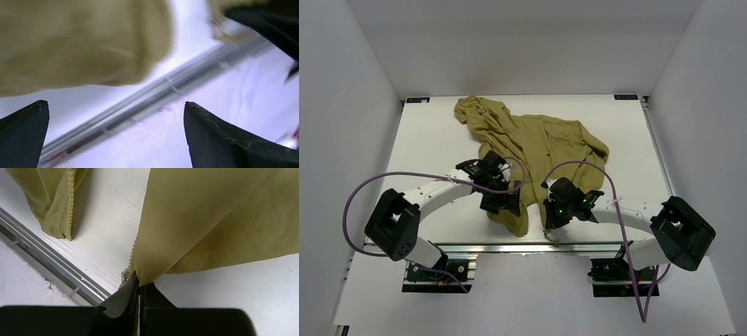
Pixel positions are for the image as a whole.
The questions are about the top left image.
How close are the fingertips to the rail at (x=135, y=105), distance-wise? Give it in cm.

That's about 11 cm.

